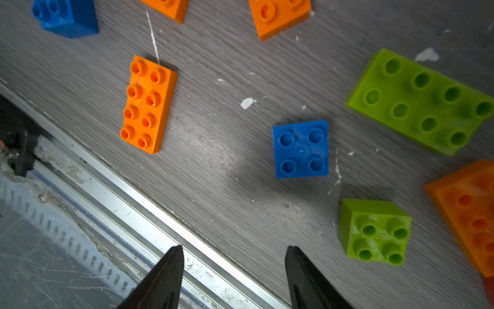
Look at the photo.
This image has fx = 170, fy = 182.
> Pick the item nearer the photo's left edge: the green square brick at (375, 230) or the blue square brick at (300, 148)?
The blue square brick.
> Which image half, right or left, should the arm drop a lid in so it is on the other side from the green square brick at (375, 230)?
Left.
